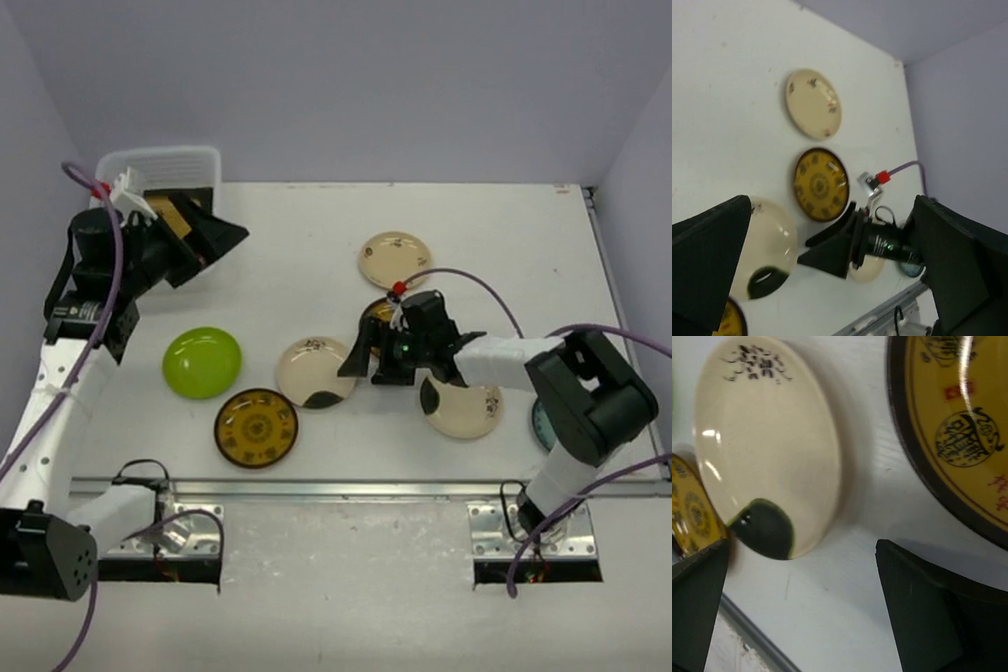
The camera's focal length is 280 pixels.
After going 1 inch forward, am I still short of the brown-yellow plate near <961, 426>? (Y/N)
N.
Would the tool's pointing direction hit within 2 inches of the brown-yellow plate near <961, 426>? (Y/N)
N.
